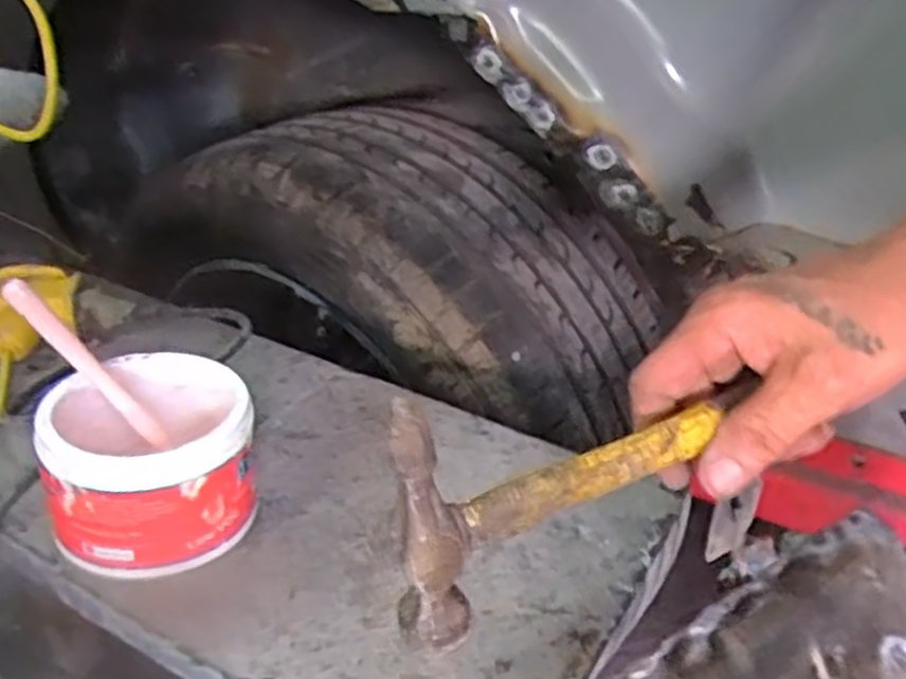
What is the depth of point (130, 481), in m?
0.41
